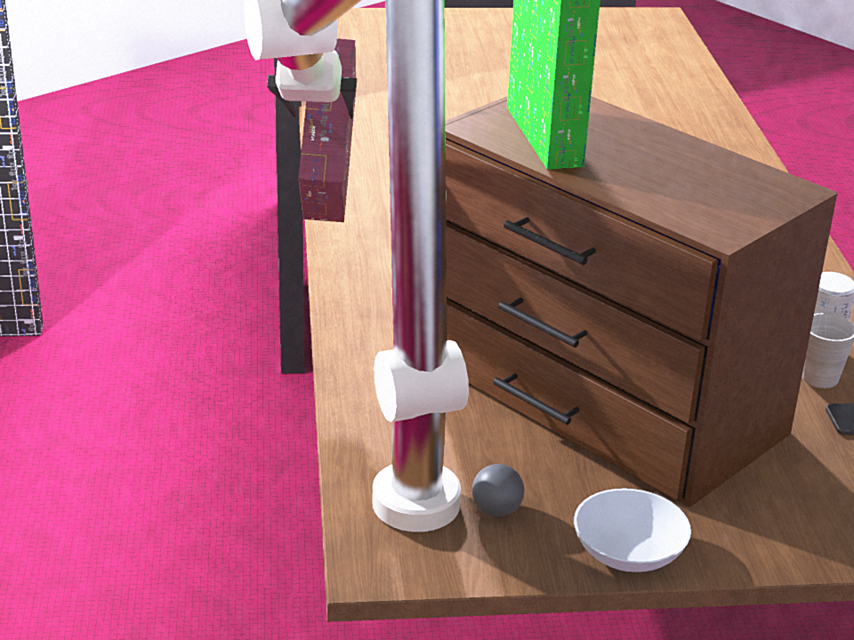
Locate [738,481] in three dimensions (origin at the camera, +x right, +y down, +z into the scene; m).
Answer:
(0.414, 0.214, 2.040)

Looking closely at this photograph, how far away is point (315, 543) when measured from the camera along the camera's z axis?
2877 millimetres

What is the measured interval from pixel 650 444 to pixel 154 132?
271.6 cm

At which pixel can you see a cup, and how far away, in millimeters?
[827, 349], 2191 millimeters

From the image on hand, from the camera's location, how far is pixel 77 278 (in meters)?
3.674

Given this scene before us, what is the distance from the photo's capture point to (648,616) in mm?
2737

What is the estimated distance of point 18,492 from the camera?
2978 mm

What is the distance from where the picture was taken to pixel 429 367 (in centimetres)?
182.9

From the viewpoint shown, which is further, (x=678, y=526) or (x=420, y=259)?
(x=678, y=526)

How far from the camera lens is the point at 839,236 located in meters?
3.985

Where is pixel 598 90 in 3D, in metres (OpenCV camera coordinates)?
(0.350, -0.470, 3.142)

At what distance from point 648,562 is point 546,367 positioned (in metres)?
0.344

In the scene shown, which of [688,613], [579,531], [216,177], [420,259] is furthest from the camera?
[216,177]

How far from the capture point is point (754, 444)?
81.09 inches

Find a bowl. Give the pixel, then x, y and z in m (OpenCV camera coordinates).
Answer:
(632, 529), at (0.259, 0.264, 1.940)

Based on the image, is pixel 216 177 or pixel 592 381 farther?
pixel 216 177

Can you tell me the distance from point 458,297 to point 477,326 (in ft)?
0.160

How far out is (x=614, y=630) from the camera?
2.703 m

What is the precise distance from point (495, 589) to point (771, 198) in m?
0.594
